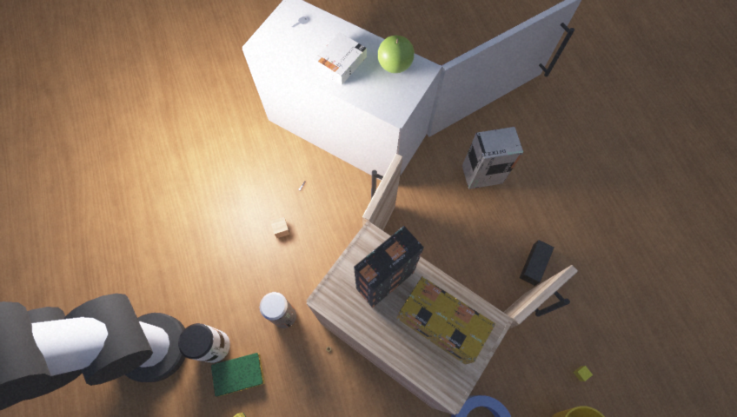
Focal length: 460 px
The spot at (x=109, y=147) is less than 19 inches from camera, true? No.
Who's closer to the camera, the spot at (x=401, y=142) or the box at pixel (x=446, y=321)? box at pixel (x=446, y=321)
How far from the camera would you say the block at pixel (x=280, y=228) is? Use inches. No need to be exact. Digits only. 41
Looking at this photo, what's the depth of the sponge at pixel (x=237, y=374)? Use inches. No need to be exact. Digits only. 37
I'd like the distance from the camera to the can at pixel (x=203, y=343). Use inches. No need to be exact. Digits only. 34
